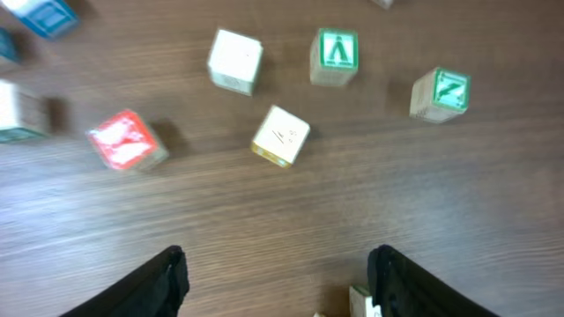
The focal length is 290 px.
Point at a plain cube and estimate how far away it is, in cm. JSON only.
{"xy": [283, 132], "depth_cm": 19.8}
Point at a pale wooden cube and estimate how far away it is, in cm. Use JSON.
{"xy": [233, 62], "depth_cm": 20.1}
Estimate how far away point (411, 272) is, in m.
0.073
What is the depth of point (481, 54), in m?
0.266
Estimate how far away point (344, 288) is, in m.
0.216
